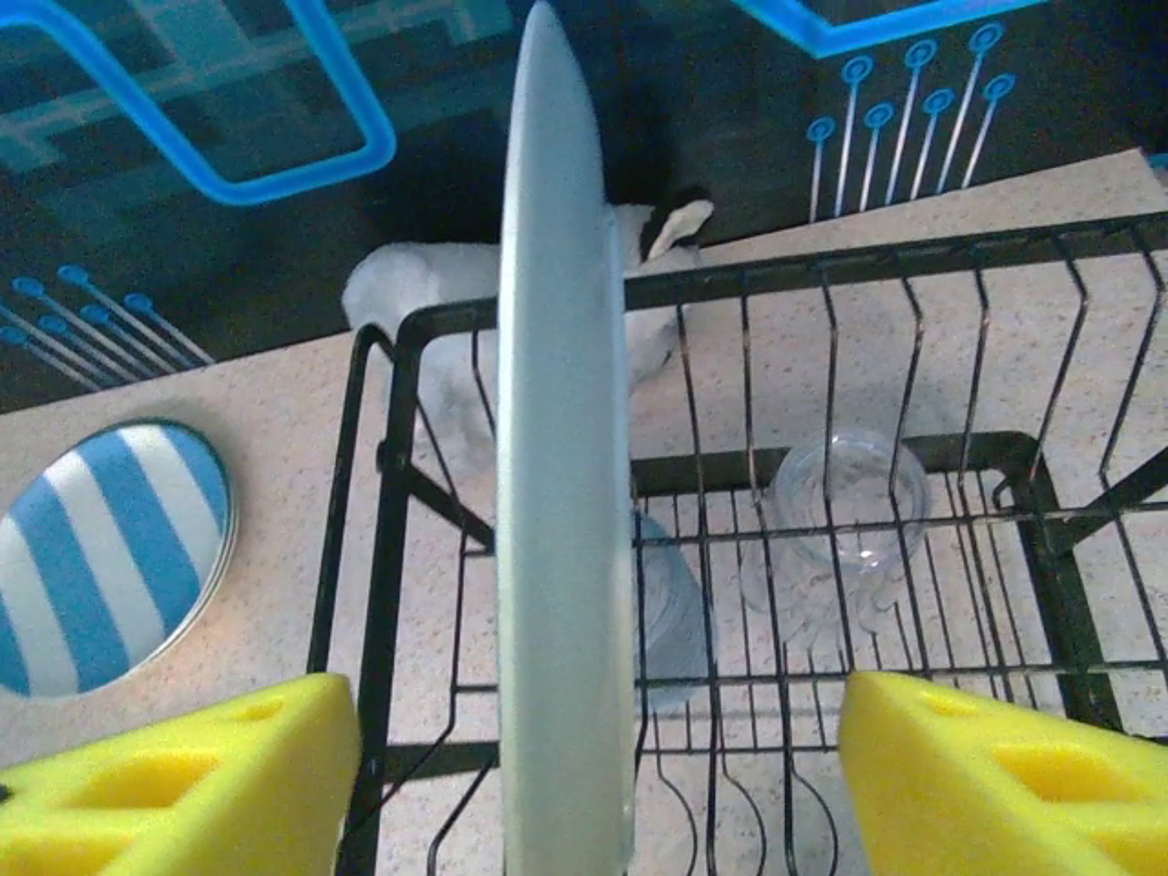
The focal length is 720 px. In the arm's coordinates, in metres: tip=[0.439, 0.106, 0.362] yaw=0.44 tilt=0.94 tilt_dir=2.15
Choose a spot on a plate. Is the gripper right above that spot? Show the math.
Plate: pixel (563, 458)
Spot straight below the gripper: (597, 710)
Offset right in the picture ≈ 0.003 m
Offset up in the picture ≈ 0.021 m
Picture right, in the arm's axes = (cos(yaw), sin(yaw)) = (cos(0.44), sin(0.44)) = (0.905, 0.426)
Picture up, in the arm's axes = (-sin(yaw), cos(yaw)) = (-0.426, 0.905)
Move = offset right × picture right + offset up × picture up = 0.003 × (0.905, 0.426) + 0.021 × (-0.426, 0.905) = (-0.006, 0.020) m
New position = tip + move = (0.439, 0.106) + (-0.006, 0.020) = (0.433, 0.126) m
Length of the move = √((-0.006)² + 0.020²) = 0.021 m
Lined up (within 0.02 m)? 0.021 ≥ 0.02, so no
